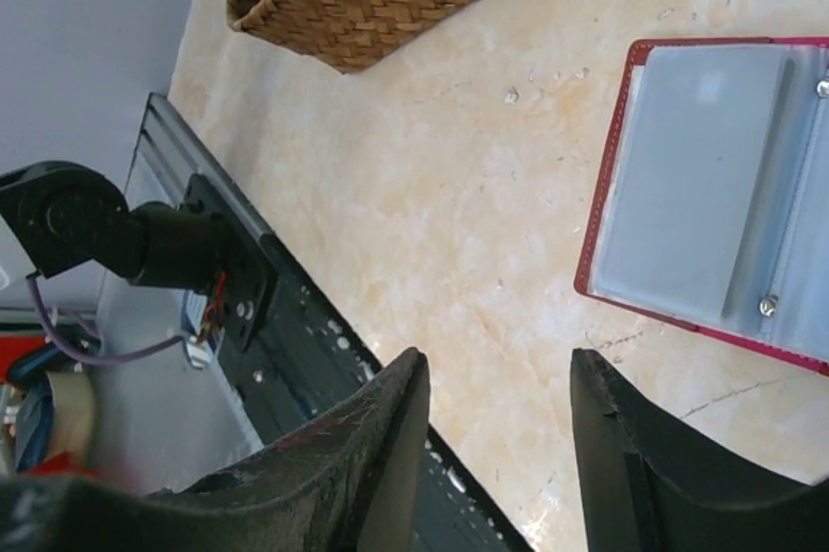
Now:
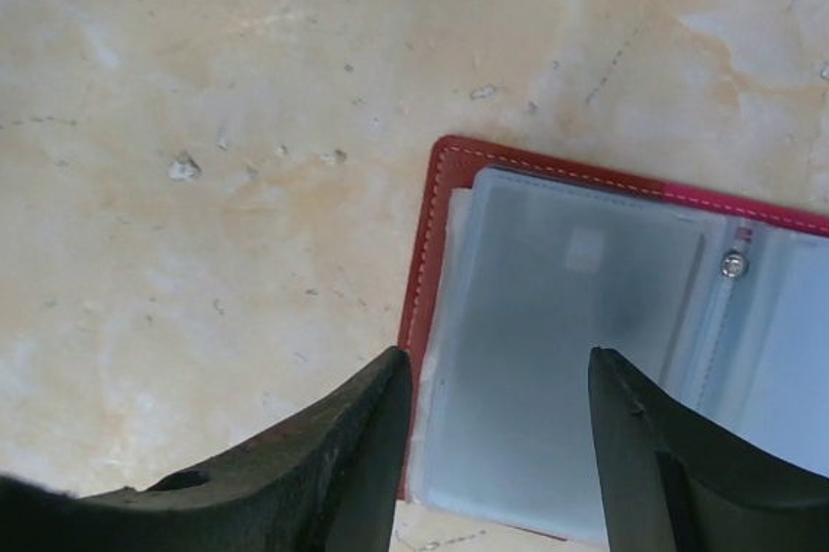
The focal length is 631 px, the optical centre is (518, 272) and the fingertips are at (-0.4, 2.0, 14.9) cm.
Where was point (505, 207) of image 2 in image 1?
[660, 69]
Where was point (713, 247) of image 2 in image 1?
[802, 71]
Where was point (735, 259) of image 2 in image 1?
[825, 84]
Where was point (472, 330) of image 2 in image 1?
[636, 156]
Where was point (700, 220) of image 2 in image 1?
[790, 49]
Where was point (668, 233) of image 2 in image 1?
[764, 62]
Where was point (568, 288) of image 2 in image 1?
[696, 115]
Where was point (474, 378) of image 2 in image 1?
[635, 190]
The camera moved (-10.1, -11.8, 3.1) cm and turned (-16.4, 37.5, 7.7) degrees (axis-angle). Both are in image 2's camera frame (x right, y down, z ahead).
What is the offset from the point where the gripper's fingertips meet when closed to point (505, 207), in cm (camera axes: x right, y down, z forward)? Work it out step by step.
Same point in image 1: (660, 69)
Lens distortion: small
Corrected for the turn = (660, 69) rotated by (16.4, -37.5, -7.7) degrees = (158, -187)
Shift in y = -187 - 207 = -394 px
Pixels from centre = -187 - 272 = -459 px
Depth = (focal length · move down - pixels from centre · move ahead) / shift = (631 · (-11.8) - (-459) · 3.1) / (-394) = (-7445.8 - (-1422.9)) / (-394) = -6022.9 / (-394) = 15.3 cm
Right of the camera = (x - centre x) · depth / focal length = (505 - 518) · 15.3 / 631 = -0.3 cm
Down from the camera = (y - centre y) · depth / focal length = (207 - 272) · 15.3 / 631 = -1.6 cm
From the fingertips = (right, down, depth) - fingertips = (-0.3, -1.6, 15.3) - (-0.4, 2.0, 14.9) = (0.1, -3.6, 0.4) cm
Would closing now pinch that exact spot? no
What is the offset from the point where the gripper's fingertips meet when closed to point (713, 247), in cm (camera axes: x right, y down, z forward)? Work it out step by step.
Same point in image 1: (802, 71)
Lens distortion: small
Corrected for the turn = (802, 71) rotated by (16.4, -37.5, -7.7) degrees = (331, -152)
Shift in y = -152 - 247 = -399 px
Pixels from centre = -152 - 272 = -424 px
Depth = (focal length · move down - pixels from centre · move ahead) / shift = (631 · (-11.8) - (-424) · 3.1) / (-399) = (-7445.8 - (-1314.4)) / (-399) = -6131.4 / (-399) = 15.4 cm
Right of the camera = (x - centre x) · depth / focal length = (713 - 518) · 15.4 / 631 = 4.8 cm
Down from the camera = (y - centre y) · depth / focal length = (247 - 272) · 15.4 / 631 = -0.6 cm
From the fingertips = (right, down, depth) - fingertips = (4.8, -0.6, 15.4) - (-0.4, 2.0, 14.9) = (5.2, -2.6, 0.5) cm
Would closing now pinch that exact spot? no
